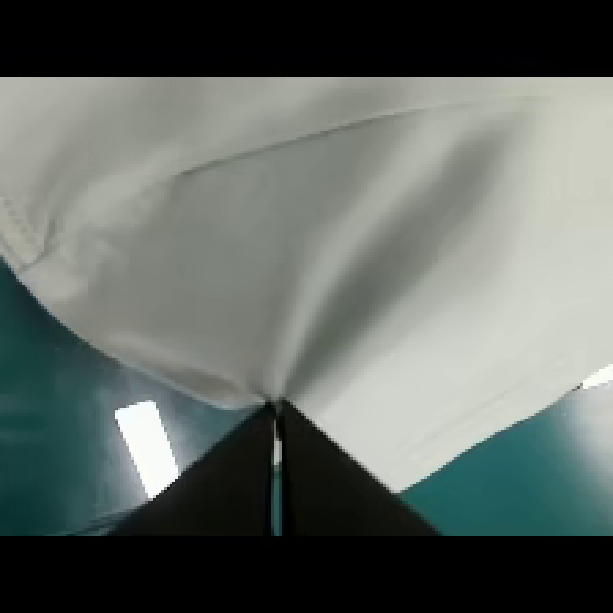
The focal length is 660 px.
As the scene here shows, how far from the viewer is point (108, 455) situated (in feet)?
0.843

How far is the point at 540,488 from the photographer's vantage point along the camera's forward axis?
0.340m

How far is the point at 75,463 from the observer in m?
0.255

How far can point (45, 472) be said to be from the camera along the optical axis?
0.834 ft

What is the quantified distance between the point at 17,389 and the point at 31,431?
2.0 cm

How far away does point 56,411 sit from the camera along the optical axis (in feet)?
0.786

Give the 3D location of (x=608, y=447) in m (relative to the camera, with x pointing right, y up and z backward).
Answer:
(0.165, -0.067, -0.335)

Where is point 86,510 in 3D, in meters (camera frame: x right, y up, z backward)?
(-0.082, -0.079, -0.269)

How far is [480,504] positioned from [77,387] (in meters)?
0.212

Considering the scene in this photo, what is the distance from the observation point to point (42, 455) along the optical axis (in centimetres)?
24.9

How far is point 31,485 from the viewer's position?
0.841ft

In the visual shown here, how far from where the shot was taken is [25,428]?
0.789 feet

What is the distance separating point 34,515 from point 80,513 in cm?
1.8

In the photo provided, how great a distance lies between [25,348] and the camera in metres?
0.222

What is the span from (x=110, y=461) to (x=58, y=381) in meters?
0.044

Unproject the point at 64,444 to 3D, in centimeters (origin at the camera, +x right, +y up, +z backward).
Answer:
(-8.4, -4.8, -24.9)
